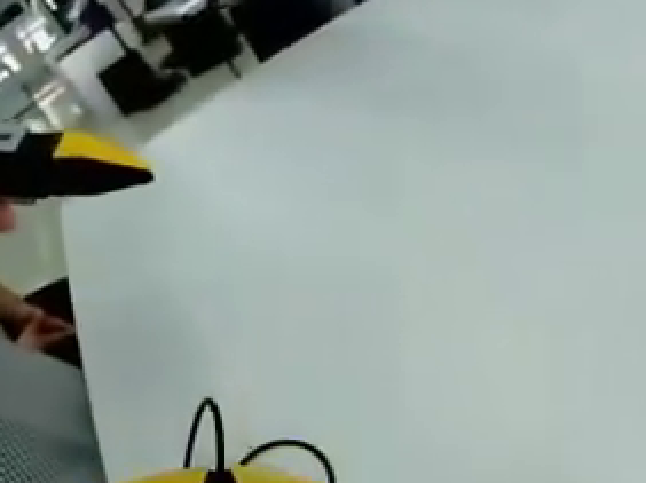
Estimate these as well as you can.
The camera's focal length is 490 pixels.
The difference in camera distance, point column 234, row 227 minus point column 633, row 177, is 10 cm.
From the lens, point column 163, row 161 is about 44 cm away.
Of point column 131, row 273 and point column 198, row 426, the one with the larger depth is point column 131, row 273.
